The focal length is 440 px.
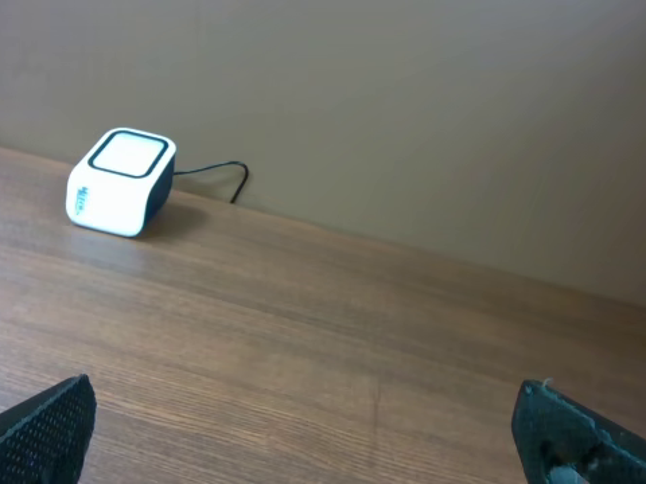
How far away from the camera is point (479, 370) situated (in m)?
0.418

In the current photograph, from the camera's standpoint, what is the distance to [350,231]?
634 millimetres

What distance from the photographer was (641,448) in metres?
0.066

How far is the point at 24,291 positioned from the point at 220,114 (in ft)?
1.067

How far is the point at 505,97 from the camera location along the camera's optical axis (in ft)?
1.785

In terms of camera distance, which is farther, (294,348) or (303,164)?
(303,164)

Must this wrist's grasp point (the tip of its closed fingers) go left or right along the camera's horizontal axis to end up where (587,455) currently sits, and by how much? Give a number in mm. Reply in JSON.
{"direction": "right", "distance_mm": 48}

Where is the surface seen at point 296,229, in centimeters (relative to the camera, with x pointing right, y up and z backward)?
(-3.7, 1.8, -60.0)

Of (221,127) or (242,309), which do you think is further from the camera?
(221,127)

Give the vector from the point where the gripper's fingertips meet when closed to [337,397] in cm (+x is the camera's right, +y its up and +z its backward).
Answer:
(1.5, -8.7, -24.8)

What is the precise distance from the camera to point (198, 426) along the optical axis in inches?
11.34

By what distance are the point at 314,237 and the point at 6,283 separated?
0.350 metres

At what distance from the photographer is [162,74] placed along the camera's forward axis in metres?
0.561

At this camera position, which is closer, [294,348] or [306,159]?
[294,348]

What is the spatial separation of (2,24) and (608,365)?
84.3 centimetres

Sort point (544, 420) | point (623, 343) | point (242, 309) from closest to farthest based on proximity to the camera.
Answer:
point (544, 420) < point (242, 309) < point (623, 343)

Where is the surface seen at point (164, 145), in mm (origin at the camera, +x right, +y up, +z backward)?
(-191, 116, -519)

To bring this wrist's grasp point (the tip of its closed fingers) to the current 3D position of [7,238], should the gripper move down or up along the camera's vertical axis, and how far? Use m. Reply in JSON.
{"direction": "up", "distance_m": 0.038}

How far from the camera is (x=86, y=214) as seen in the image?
1.521 ft

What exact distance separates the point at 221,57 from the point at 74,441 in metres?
0.544

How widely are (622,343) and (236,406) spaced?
475mm

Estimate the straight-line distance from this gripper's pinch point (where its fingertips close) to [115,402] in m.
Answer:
0.247

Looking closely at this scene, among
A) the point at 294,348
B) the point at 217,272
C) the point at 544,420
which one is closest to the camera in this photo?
the point at 544,420

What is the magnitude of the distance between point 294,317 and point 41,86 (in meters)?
0.485

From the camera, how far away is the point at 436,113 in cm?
55.8

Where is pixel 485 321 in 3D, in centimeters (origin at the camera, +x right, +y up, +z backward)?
(18.2, -9.0, -50.0)

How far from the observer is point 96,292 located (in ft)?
1.252
